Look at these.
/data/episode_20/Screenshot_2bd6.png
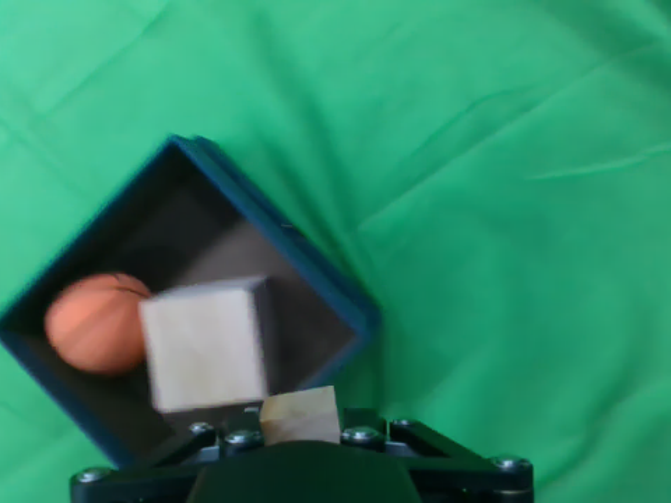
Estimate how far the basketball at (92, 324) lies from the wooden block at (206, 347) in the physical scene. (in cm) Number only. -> 6.4
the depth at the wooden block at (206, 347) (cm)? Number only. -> 33.1
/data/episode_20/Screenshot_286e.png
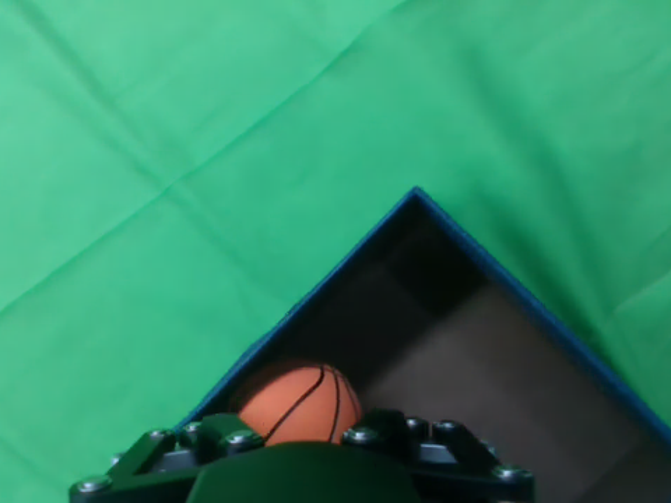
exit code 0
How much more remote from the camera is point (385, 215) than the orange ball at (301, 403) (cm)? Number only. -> 6.4
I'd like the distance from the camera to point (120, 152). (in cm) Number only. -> 33.4
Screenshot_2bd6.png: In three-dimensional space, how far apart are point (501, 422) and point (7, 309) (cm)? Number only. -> 29.1
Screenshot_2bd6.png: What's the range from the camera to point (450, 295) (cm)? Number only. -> 38.6
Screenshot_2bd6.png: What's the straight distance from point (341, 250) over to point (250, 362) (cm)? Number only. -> 9.4
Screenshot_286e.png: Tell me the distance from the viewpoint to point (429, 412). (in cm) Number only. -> 30.4
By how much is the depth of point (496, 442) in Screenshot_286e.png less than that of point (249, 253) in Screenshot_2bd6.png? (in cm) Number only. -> 8.7
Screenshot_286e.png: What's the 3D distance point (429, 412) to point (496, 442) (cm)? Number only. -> 3.3
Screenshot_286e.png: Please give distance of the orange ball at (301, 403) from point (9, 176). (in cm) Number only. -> 21.4
